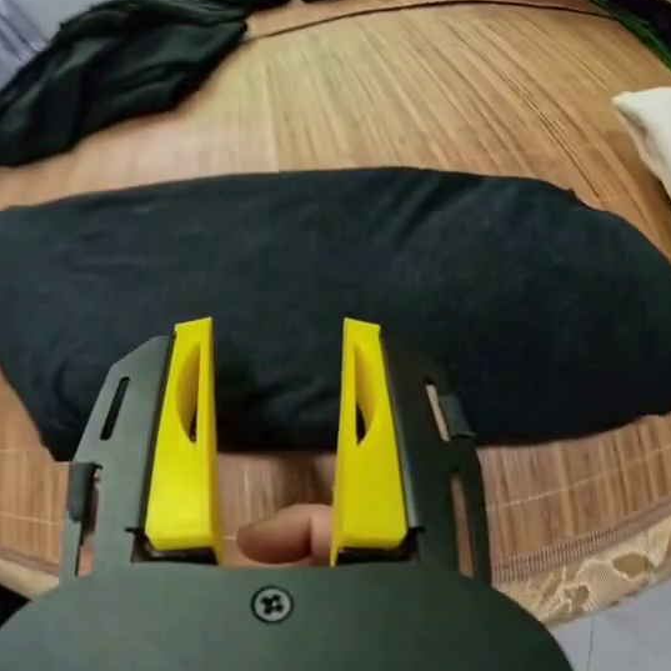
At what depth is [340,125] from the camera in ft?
1.189

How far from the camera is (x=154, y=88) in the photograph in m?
0.431

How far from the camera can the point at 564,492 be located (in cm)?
19.3

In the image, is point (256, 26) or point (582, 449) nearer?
point (582, 449)

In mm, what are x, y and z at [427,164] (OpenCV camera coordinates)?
(95, -166, 318)

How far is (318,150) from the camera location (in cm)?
35.2

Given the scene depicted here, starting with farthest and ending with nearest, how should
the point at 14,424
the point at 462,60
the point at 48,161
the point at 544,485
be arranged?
the point at 48,161, the point at 462,60, the point at 14,424, the point at 544,485

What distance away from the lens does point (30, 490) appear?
0.811 feet

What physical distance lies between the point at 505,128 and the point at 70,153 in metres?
0.714

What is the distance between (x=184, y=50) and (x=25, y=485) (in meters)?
0.689

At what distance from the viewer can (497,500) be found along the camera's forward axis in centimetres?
20.0

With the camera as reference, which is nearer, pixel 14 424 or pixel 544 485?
pixel 544 485

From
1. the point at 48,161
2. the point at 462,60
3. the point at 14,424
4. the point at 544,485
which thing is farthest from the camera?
the point at 48,161

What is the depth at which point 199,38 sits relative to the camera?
464 mm

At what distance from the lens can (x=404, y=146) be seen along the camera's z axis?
333mm

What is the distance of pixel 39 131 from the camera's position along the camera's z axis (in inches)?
18.69

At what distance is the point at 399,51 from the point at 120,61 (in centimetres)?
49.7

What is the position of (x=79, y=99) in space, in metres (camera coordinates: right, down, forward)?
(-0.457, -0.449, 0.446)

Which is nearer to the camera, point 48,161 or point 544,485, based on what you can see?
point 544,485

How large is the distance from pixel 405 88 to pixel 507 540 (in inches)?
18.57

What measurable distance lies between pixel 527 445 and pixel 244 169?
0.378m

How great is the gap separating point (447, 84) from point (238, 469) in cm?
48.1

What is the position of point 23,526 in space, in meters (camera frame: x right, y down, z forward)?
(-0.314, 0.201, 0.232)
